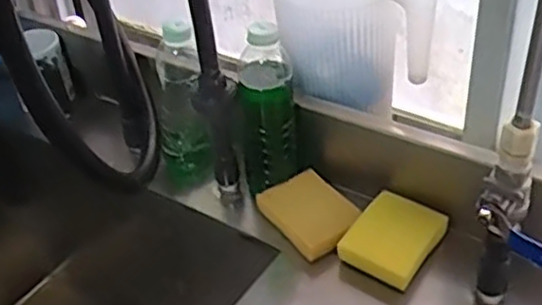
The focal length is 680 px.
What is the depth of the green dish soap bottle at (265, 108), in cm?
75.5
